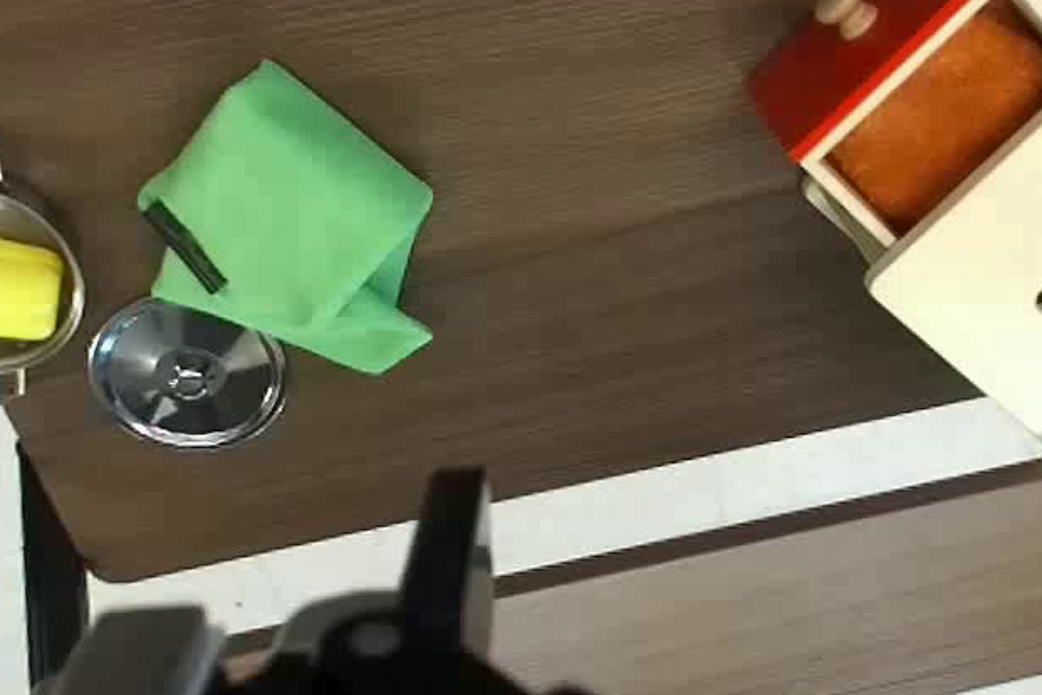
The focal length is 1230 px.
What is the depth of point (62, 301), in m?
0.598
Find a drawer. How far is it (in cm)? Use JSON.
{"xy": [908, 27], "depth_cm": 50.3}
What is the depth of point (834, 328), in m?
0.674
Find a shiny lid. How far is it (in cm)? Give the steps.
Pixel: (190, 375)
Edge pixels: (89, 351), (280, 409)
Span in pixels = √((280 − 89)² + (409 − 351)²) = 200 px
Real span ≈ 9.7 cm
Distance = focal length × real span ÷ span in pixels = 1230 × 9.7 ÷ 200 = 59.7 cm
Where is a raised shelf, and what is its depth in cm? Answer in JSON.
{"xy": [804, 621], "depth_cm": 72.1}
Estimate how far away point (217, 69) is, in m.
0.550
